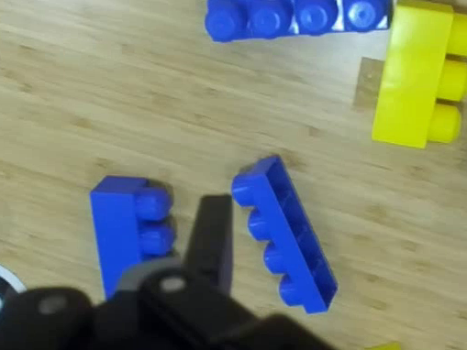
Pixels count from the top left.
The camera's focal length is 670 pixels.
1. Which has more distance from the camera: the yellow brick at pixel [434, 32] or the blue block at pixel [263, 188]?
The blue block
